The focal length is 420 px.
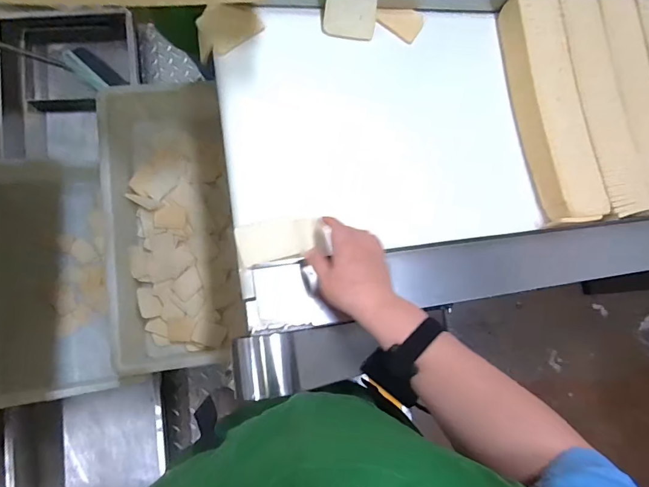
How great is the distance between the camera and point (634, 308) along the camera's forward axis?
164.1 centimetres

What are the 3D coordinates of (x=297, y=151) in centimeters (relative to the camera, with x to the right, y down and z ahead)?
(-3.9, -13.8, 64.2)

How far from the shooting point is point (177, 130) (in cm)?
110.5

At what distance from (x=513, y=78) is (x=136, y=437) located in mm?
1480

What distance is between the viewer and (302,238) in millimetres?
551

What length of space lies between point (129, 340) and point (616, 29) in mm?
1165

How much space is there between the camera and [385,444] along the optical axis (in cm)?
30.6

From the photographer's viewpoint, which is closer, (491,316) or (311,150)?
(311,150)

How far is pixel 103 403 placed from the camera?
1379 mm

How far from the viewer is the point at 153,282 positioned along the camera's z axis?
3.460 feet

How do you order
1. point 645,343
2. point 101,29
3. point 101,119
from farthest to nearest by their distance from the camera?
point 645,343, point 101,29, point 101,119

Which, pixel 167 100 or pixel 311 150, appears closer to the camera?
pixel 311 150

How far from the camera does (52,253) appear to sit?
51.43 inches

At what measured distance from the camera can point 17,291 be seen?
3.983 ft

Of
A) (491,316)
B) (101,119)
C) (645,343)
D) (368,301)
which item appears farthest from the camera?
(645,343)

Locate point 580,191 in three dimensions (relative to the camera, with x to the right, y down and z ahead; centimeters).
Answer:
(37.5, -7.6, 59.4)

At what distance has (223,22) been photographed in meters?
0.599

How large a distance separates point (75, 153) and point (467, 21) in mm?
1362

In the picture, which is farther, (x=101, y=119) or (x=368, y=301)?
(x=101, y=119)

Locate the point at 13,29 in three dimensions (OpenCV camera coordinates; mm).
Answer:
(-991, -684, 1432)

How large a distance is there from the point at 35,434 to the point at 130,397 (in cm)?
26.0

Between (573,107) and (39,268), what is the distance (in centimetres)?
139.1

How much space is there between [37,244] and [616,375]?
2.225m
